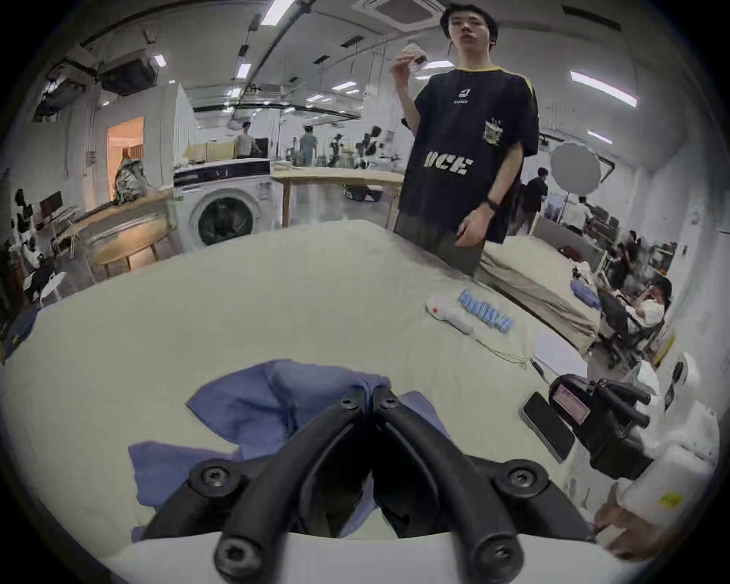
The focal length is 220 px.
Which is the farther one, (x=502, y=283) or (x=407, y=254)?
(x=502, y=283)

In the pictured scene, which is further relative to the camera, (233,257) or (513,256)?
(513,256)

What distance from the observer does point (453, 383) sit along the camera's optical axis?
14.15 inches

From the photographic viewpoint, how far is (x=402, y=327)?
1.537ft

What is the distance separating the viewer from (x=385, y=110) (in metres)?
4.743

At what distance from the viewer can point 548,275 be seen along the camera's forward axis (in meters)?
1.246

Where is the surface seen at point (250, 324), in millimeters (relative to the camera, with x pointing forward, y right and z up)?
(409, -239, -66)

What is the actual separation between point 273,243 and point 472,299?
68.7 centimetres

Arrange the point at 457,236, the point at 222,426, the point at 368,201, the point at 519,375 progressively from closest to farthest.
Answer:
the point at 222,426, the point at 519,375, the point at 457,236, the point at 368,201

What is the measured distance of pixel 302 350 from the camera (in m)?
0.380

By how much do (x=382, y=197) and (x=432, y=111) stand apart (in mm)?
3911

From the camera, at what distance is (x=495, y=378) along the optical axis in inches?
14.72

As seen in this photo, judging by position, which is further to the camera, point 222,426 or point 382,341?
point 382,341

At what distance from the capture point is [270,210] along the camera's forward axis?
1197mm

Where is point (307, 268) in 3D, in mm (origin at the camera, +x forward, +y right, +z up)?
(611, -168, 69)

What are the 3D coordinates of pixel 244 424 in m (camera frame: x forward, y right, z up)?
(0.241, -0.173, -0.189)

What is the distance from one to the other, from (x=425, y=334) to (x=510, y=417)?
9.96 inches

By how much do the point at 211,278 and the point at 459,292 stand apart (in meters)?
0.731

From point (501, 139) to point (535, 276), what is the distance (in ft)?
3.550

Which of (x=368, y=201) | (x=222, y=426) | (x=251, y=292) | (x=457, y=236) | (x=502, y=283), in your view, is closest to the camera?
(x=222, y=426)

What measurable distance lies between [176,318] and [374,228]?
33.62 inches

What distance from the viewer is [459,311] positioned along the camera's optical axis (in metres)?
0.493

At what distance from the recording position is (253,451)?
0.216 metres
